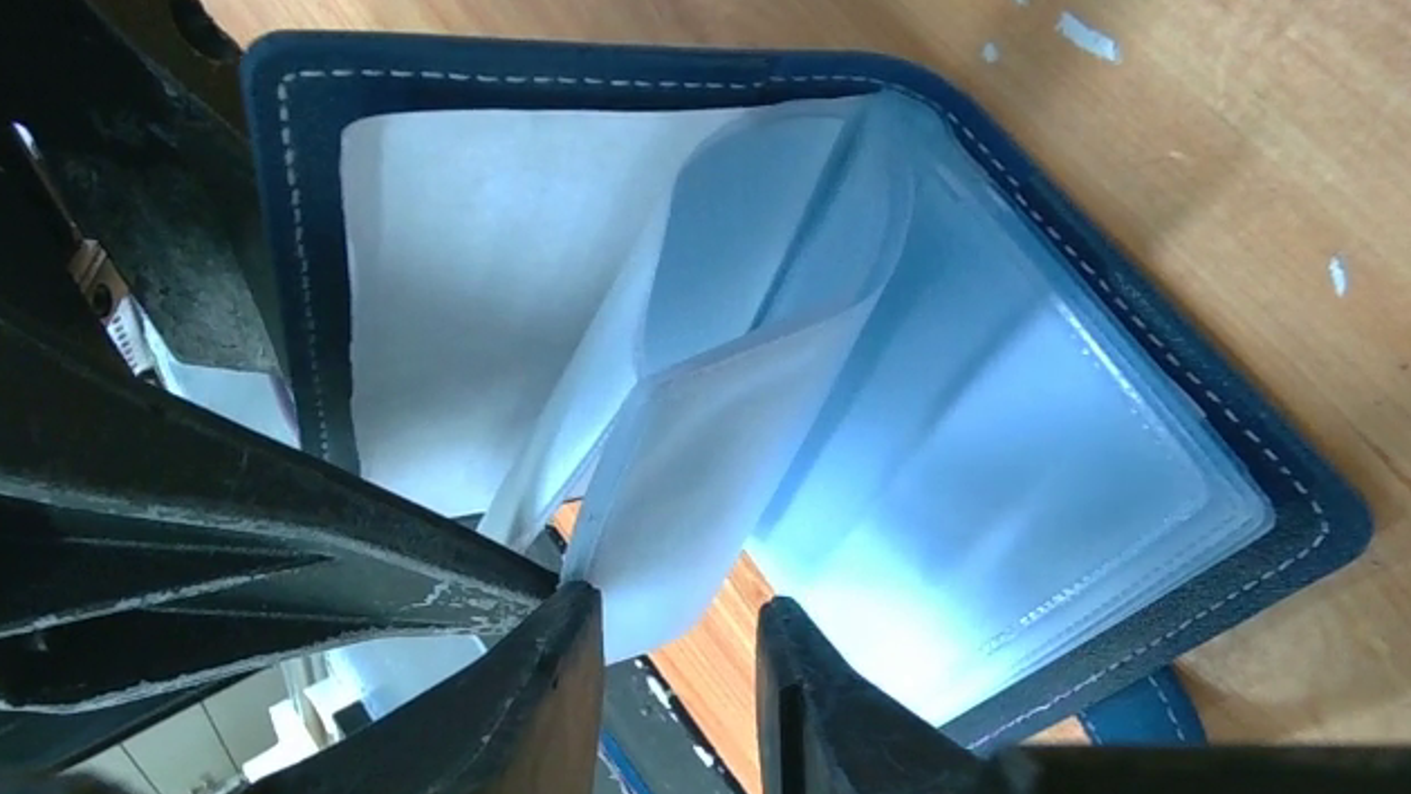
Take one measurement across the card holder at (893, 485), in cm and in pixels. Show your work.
Physical size ≈ 13.0 cm
Edge pixels: (269, 219), (1368, 522)
Size in the image = √((1368 - 269)² + (522 - 219)²) = 1140 px
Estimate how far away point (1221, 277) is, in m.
0.108
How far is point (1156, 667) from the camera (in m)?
0.134
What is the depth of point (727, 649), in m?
0.242
